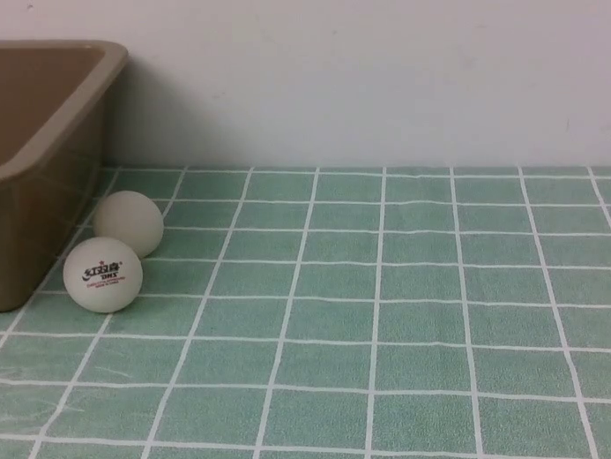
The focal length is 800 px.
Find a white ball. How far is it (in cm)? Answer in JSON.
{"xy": [126, 214], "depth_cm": 45.7}
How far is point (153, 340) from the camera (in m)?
0.41
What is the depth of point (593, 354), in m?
0.39
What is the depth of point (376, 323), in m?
0.41
